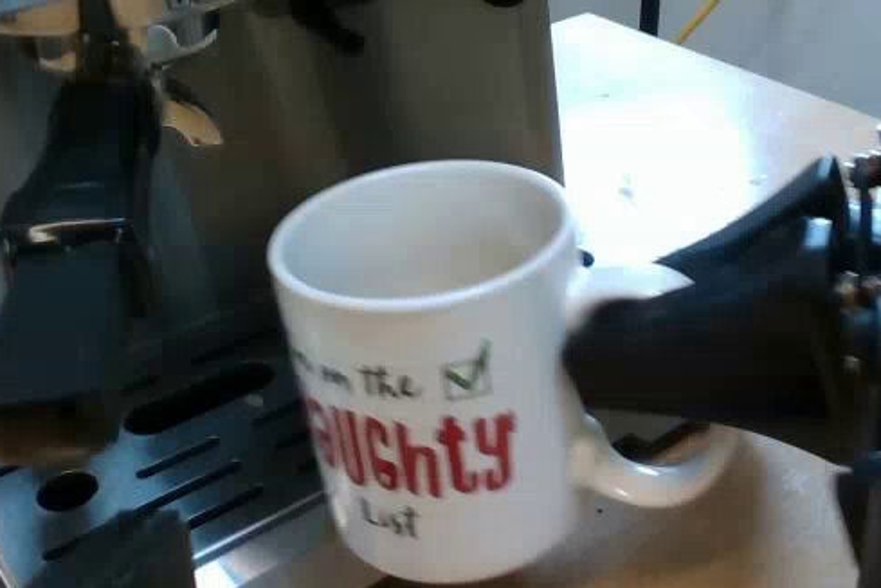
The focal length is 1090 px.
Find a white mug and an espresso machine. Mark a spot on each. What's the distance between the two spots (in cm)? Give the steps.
White mug: at (476, 484), depth ≈ 28.7 cm
Espresso machine: at (148, 58), depth ≈ 29.3 cm
Offset in the image plane ≈ 14.3 cm
Depth offset = 29.3 - 28.7 = 0.6 cm
Straight-line distance = sqrt(offset in the image plane^2 + depth offset^2) = sqrt(14.3^2 + 0.6^2) = 14.3 cm
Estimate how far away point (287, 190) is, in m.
0.426
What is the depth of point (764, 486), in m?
0.435
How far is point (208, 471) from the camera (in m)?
0.362
